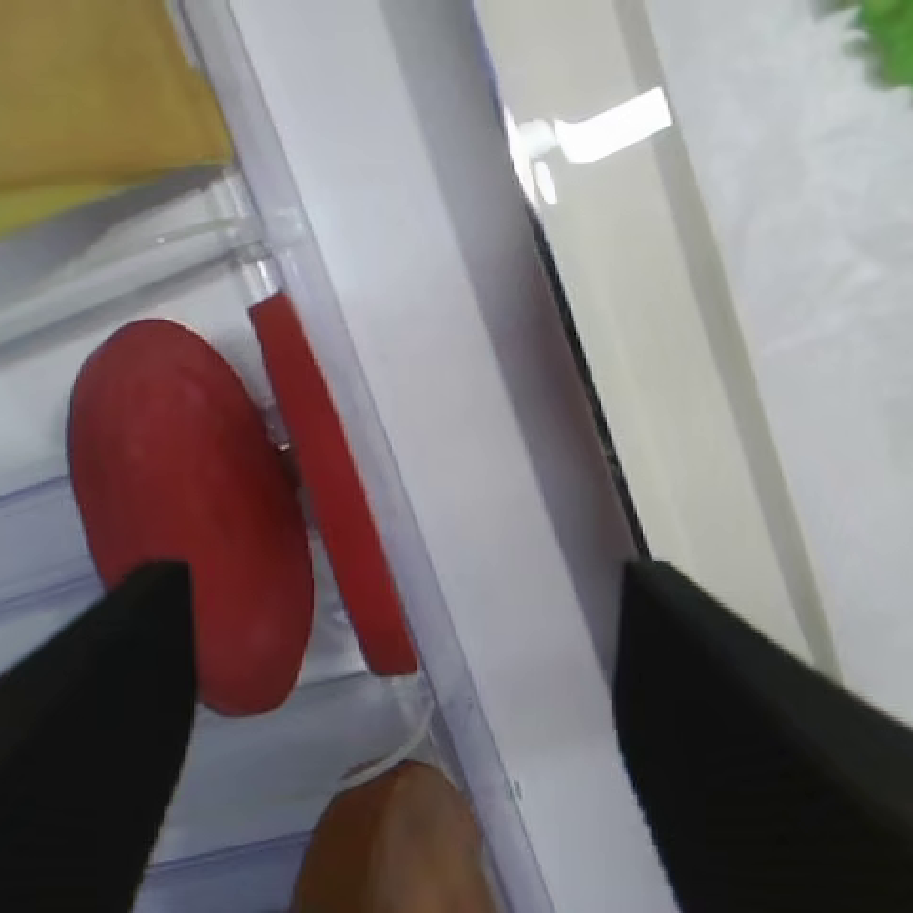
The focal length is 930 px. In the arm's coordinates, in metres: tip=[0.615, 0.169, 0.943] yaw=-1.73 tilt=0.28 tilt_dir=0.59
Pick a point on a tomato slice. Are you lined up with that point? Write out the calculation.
Tomato slice: pixel (179, 474)
Where the gripper would land: (491, 451)
Gap right in the image: about -0.055 m
Gap up in the image: about 0.005 m (measured in the arm's xy plane; from this camera angle, the point appears below the landing spot)
Image right, in the arm's axes = (cos(yaw), sin(yaw)) = (cos(-1.73), sin(-1.73)) = (-0.159, -0.987)
Image up, in the arm's axes = (-sin(yaw), cos(yaw)) = (0.987, -0.159)
Move = gap right * image right + gap up * image up = -0.055 * (-0.159, -0.987) + 0.005 * (0.987, -0.159) = (0.014, 0.053) m
New position = tip + move = (0.615, 0.169) + (0.014, 0.053) = (0.629, 0.222) m
Length of the move = sqrt(0.014^2 + 0.053^2) = 0.055 m
Lined up (within 0.02 m)? 0.055 >= 0.02, so no
